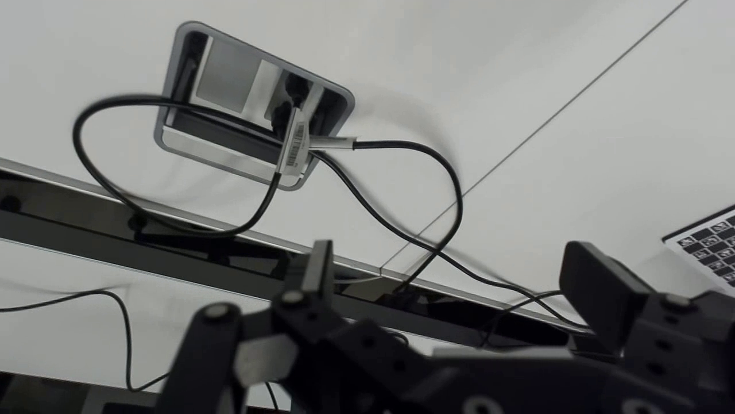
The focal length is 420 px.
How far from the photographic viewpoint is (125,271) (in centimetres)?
51.1

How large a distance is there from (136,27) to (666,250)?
65.5cm

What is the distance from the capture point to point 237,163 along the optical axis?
444 millimetres

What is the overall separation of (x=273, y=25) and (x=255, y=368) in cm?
30.0

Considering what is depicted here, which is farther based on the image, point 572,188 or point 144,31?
point 572,188

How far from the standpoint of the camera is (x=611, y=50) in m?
0.36

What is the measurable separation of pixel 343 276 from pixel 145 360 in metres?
0.38

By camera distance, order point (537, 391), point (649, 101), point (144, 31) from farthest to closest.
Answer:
point (649, 101)
point (144, 31)
point (537, 391)

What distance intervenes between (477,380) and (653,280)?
0.66 m

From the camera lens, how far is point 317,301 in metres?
0.12

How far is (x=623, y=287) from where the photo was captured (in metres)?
0.13

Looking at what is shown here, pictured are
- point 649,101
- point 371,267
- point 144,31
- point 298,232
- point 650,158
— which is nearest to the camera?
point 144,31

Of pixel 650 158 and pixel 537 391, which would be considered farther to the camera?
pixel 650 158

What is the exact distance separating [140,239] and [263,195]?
0.17 m

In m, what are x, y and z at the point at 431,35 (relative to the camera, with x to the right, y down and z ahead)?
(0.051, -0.142, 0.346)

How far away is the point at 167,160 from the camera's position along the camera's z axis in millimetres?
445

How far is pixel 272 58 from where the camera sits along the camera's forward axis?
1.182ft

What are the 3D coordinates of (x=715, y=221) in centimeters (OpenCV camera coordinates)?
(41.1, 1.5, 50.1)

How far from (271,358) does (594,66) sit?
1.243 feet

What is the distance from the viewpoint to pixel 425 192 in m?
0.48

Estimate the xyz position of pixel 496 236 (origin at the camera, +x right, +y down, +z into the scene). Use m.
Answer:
(0.166, 0.035, 0.547)

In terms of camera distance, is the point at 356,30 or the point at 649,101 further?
the point at 649,101

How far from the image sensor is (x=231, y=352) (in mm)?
94
